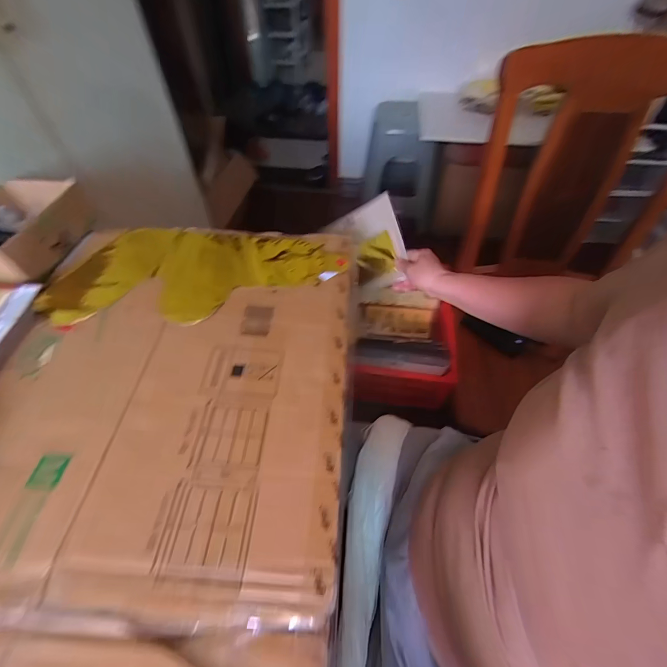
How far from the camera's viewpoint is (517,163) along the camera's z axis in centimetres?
150.6

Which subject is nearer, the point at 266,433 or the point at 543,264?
the point at 266,433

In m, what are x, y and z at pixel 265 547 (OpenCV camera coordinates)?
(-0.063, 0.196, 0.311)

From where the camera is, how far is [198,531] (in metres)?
0.316

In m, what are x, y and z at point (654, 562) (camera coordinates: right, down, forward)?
(0.152, 0.108, 0.160)

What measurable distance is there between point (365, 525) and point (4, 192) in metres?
0.806

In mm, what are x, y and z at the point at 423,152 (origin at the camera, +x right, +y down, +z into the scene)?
(426, -860, 1603)

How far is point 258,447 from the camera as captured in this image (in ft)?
1.199

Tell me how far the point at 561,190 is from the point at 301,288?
714 mm

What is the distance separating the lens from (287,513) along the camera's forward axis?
32.8 centimetres

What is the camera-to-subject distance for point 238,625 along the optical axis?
277mm

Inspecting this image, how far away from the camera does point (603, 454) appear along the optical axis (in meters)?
0.198

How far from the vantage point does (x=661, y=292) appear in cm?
20.6

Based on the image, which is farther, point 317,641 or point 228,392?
point 228,392

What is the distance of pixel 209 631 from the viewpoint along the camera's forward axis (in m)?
0.275

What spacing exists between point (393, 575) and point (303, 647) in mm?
165

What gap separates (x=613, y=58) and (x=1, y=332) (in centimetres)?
111.3

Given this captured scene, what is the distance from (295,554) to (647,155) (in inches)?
93.30

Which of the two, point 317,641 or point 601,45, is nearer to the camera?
point 317,641

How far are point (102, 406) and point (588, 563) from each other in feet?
1.461

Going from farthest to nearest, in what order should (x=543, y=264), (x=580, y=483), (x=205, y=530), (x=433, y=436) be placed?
(x=543, y=264), (x=433, y=436), (x=205, y=530), (x=580, y=483)

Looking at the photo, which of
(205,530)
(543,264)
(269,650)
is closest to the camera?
(269,650)

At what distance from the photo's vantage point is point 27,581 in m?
0.291
